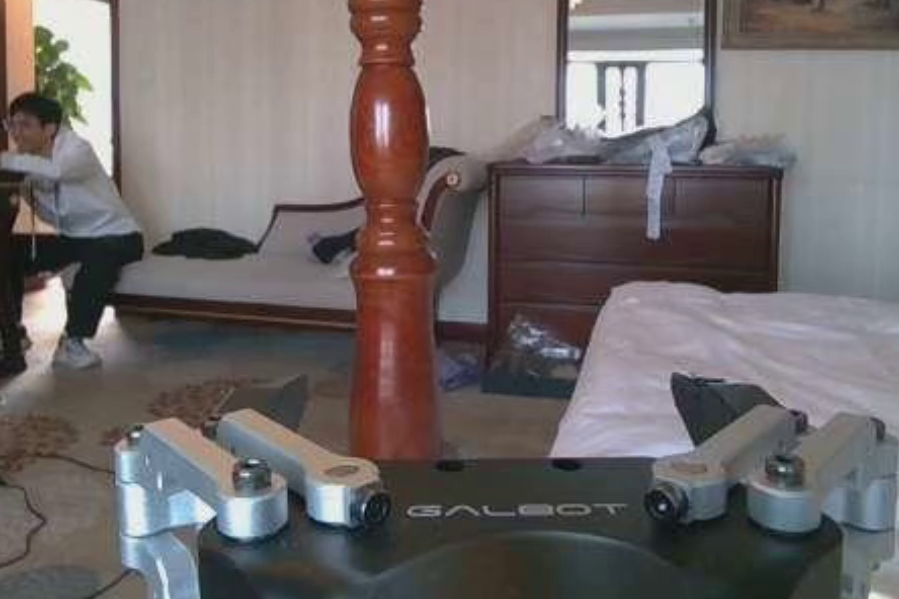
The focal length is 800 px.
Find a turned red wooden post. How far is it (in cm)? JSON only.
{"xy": [393, 383], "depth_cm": 79.1}
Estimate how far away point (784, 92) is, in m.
3.53
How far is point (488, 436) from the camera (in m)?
2.64
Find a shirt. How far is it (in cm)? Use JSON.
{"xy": [73, 195], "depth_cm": 349.1}
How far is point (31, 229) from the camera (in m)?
3.55
